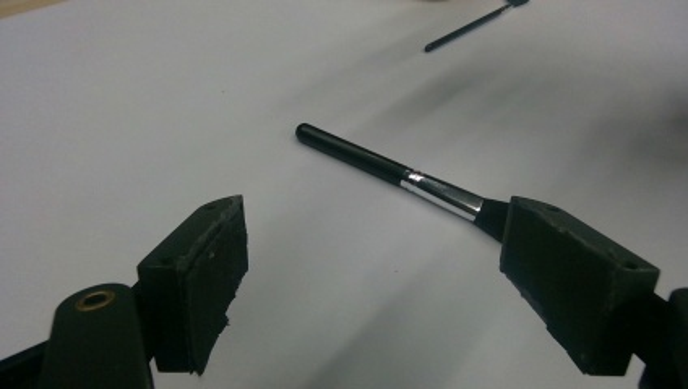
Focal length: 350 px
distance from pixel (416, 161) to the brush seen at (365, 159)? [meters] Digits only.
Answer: 0.035
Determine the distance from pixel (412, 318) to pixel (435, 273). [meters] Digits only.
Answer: 0.027
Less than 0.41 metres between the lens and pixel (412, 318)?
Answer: Yes
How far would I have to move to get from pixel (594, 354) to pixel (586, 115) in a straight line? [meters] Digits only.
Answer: 0.255
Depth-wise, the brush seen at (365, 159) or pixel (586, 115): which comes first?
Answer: brush seen at (365, 159)
